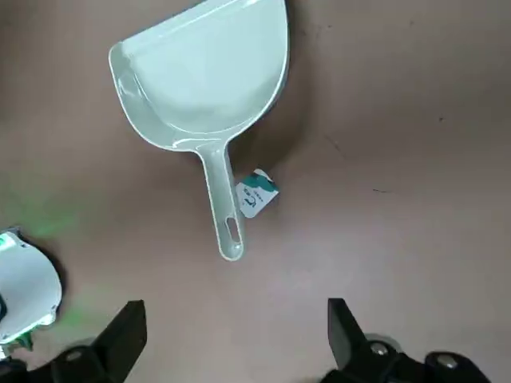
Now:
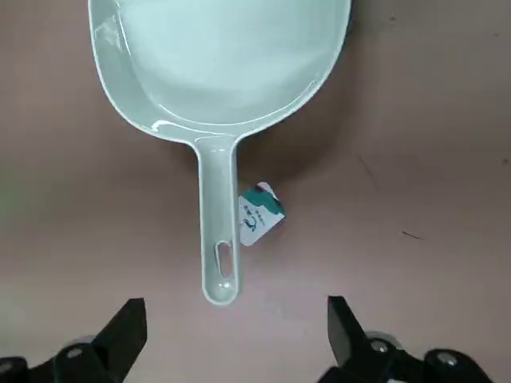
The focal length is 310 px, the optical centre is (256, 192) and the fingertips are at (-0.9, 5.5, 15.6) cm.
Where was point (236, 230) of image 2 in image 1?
[237, 206]
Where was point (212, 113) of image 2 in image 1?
[208, 124]
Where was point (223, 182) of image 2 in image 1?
[222, 174]
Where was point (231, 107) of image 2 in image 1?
[222, 117]
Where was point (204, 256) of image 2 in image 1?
[217, 228]
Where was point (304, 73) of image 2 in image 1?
[270, 81]
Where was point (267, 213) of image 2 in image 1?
[263, 192]
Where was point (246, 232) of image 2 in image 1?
[248, 208]
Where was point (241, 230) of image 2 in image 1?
[243, 207]
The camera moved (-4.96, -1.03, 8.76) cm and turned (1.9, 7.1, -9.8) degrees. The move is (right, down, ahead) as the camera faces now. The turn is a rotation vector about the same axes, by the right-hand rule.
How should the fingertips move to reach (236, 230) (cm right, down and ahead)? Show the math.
Same point in image 1: (237, 206)
Lens distortion: small
Without the rotation = (237, 206) rotated by (-1.9, -7.1, 9.8) degrees = (195, 210)
Parallax in x = 195 − 236 = -41 px
Pixels from centre = 195 − 256 = -61 px
Depth = (focal length × move right − pixels from centre × move ahead) ÷ parallax = (310 × (-4.96) − (-61) × 8.76) ÷ (-41) = (-1537.6 − (-534.36)) ÷ (-41) = -1003.24 ÷ (-41) = 24.5 cm
Right of the camera = (x − centre x) × depth ÷ focal length = (236 − 256) × 24.5 ÷ 310 = -1.6 cm
Down from the camera = (y − centre y) × depth ÷ focal length = (230 − 192) × 24.5 ÷ 310 = 3.0 cm
From the fingertips = (right, down, depth) − fingertips = (-1.6, 3.0, 24.5) − (-0.9, 5.5, 15.6) = (-0.7, -2.5, 8.9) cm
Between the fingers? no
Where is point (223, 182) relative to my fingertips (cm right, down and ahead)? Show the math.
Same point in image 1: (222, 174)
Lens distortion: small
Without the rotation = (222, 174) rotated by (-1.9, -7.1, 9.8) degrees = (185, 175)
Parallax in x = 185 − 223 = -38 px
Pixels from centre = 185 − 256 = -71 px
Depth = (focal length × move right − pixels from centre × move ahead) ÷ parallax = (310 × (-4.96) − (-71) × 8.76) ÷ (-38) = (-1537.6 − (-621.96)) ÷ (-38) = -915.64 ÷ (-38) = 24.1 cm
Right of the camera = (x − centre x) × depth ÷ focal length = (223 − 256) × 24.1 ÷ 310 = -2.6 cm
Down from the camera = (y − centre y) × depth ÷ focal length = (182 − 192) × 24.1 ÷ 310 = -0.8 cm
From the fingertips = (right, down, depth) − fingertips = (-2.6, -0.8, 24.1) − (-0.9, 5.5, 15.6) = (-1.7, -6.3, 8.5) cm
Between the fingers? no
